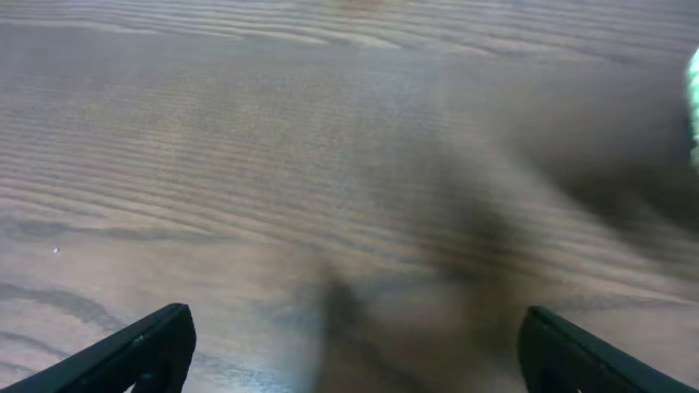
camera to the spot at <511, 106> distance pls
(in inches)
9.9 inches.
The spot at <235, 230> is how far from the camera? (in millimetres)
220 millimetres.
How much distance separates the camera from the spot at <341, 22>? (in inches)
12.2 inches.
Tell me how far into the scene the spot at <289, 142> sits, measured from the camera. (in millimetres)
250 millimetres.
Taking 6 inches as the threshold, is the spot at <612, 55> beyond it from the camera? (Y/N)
Y.
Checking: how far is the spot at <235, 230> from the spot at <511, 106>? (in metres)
0.208 metres.
